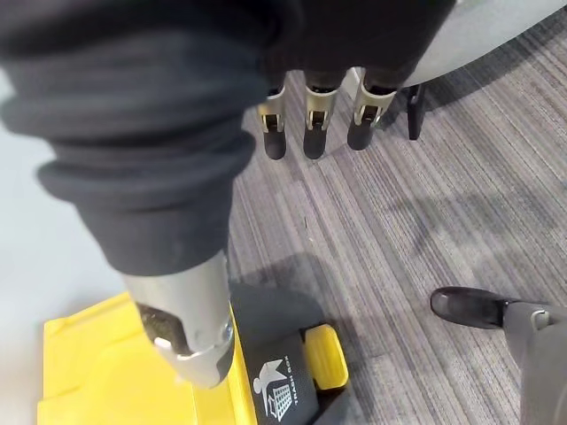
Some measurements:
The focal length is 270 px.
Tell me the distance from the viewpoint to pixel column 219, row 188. It's 5.1 cm away.
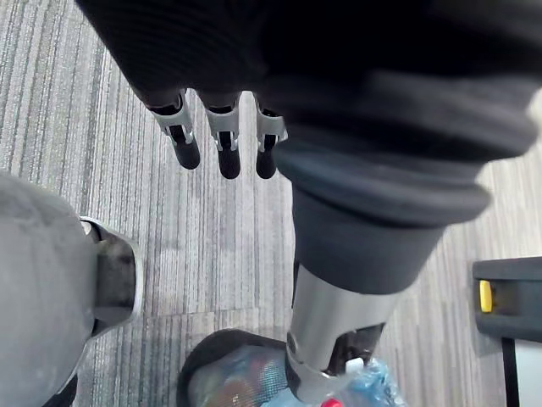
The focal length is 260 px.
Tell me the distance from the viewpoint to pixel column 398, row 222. It's 5.8 cm away.
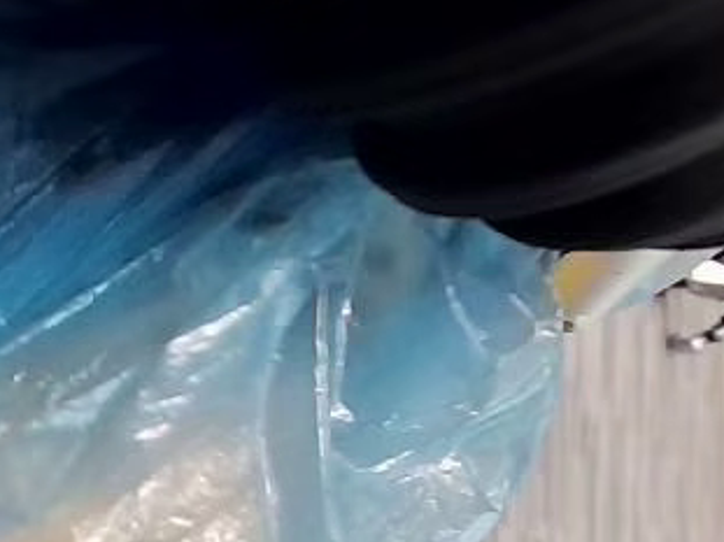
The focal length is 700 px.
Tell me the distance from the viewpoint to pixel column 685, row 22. It's 6.5 cm away.
